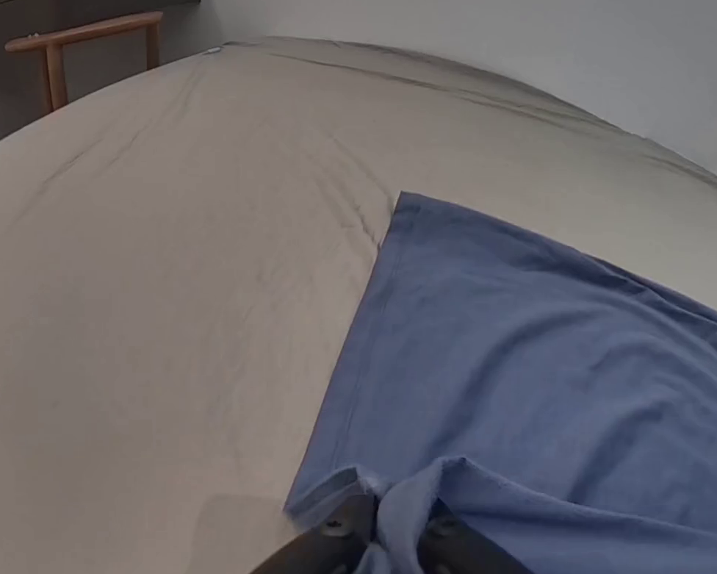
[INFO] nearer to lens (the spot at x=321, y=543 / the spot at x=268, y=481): The spot at x=321, y=543.
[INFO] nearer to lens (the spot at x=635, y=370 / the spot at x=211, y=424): The spot at x=211, y=424.
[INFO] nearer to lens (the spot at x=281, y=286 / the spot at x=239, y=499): The spot at x=239, y=499.
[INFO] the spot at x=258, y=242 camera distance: 36.4 cm.
